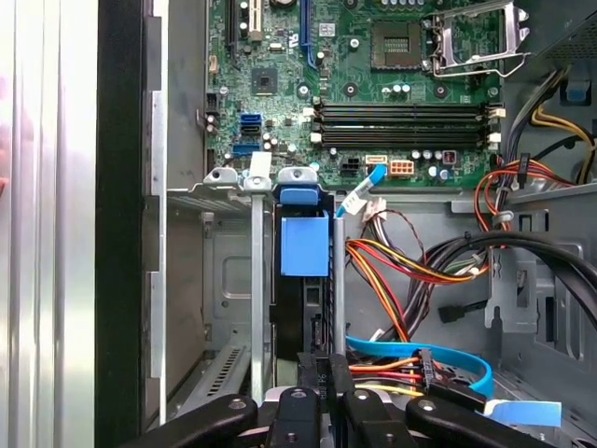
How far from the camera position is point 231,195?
0.199 metres

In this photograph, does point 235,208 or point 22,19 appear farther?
point 22,19

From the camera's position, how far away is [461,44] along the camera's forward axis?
306 millimetres

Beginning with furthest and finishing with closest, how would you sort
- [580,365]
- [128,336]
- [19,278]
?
[19,278] > [580,365] > [128,336]

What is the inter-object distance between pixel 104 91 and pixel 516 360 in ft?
1.070

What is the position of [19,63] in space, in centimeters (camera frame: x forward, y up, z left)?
(32.8, 14.9, 25.1)

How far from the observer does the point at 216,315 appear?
31.9 centimetres

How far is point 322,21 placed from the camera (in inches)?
12.15

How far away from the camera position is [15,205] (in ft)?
1.073

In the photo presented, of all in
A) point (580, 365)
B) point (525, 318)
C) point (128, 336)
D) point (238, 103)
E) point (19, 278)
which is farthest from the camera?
point (19, 278)

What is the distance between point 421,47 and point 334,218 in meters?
0.215

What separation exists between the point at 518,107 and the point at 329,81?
164mm

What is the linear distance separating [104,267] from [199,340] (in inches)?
6.19

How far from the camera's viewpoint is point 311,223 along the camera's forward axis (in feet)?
0.542

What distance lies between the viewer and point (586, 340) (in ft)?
0.694

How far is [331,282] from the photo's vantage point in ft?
0.572

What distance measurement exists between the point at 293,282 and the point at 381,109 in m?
0.195

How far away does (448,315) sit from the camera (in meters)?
0.318

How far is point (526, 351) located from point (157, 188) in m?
0.281

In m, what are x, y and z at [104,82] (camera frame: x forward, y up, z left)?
(0.150, 0.060, 0.079)

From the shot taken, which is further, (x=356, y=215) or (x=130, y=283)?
(x=356, y=215)

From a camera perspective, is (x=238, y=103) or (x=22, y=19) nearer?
(x=238, y=103)

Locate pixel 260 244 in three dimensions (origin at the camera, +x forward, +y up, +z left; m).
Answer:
(0.168, -0.007, 0.017)
